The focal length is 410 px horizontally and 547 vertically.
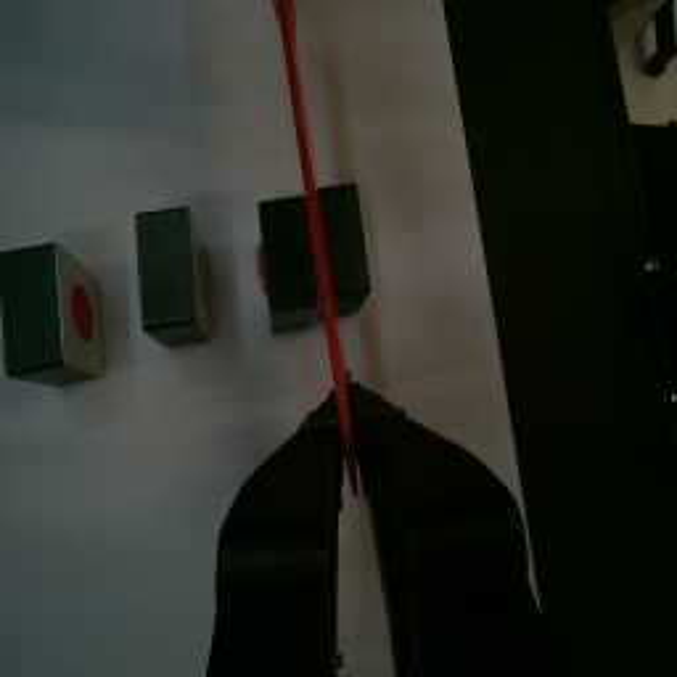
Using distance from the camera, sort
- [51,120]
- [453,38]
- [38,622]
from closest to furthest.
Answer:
[38,622] < [51,120] < [453,38]

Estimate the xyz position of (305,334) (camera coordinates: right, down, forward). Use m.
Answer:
(-0.016, -0.002, 0.190)

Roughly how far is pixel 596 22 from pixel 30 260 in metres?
0.304

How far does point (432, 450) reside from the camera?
93 mm

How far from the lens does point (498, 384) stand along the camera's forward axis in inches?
7.69

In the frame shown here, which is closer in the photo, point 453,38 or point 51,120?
point 51,120

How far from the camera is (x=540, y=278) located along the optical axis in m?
0.208

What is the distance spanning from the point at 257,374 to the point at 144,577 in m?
0.079

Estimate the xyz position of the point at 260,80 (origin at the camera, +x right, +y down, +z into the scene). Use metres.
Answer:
(-0.041, -0.100, 0.208)

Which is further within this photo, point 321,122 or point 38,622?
point 321,122

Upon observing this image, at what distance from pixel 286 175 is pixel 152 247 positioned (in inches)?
2.90

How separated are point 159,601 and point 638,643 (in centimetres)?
21.2

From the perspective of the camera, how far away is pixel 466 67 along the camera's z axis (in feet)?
0.736

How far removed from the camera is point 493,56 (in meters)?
0.227

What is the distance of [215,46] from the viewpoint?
0.209 meters

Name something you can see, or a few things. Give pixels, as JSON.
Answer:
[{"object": "blade", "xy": [313, 186]}]

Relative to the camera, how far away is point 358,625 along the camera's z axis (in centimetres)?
17.3

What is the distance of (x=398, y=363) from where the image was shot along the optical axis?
19.2 cm
